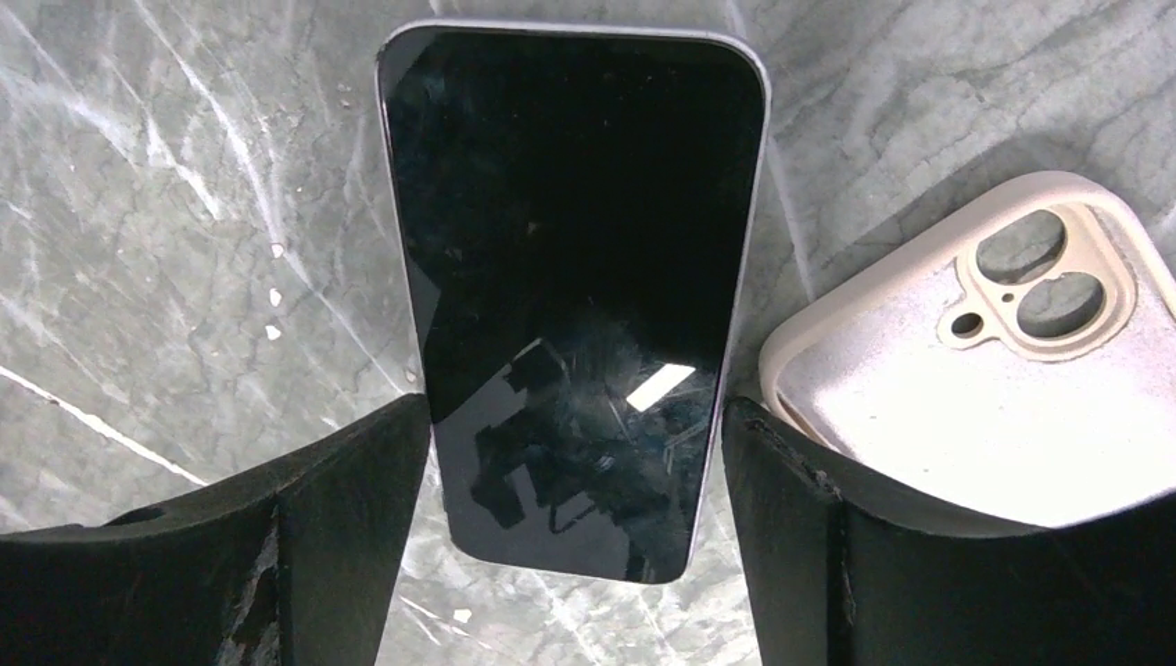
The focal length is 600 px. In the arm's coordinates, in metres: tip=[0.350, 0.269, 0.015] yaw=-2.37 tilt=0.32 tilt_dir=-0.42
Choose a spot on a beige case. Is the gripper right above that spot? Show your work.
Beige case: pixel (1018, 422)
Going straight down, the gripper lands at: (575, 405)
Error right in the image ≈ 0.109 m
Error up in the image ≈ -0.003 m
Image right, in the arm's axes = (cos(yaw), sin(yaw)) = (cos(-2.37), sin(-2.37)) = (-0.717, -0.697)
Image up, in the arm's axes = (-sin(yaw), cos(yaw)) = (0.697, -0.717)
Move = error right * image right + error up * image up = 0.109 * (-0.717, -0.697) + (-0.003) * (0.697, -0.717) = (-0.080, -0.074) m
New position = tip + move = (0.350, 0.269) + (-0.080, -0.074) = (0.270, 0.195) m
Length of the move = sqrt((-0.080)^2 + (-0.074)^2) = 0.109 m
Lined up (within 0.02 m)? 0.109 >= 0.02, so no
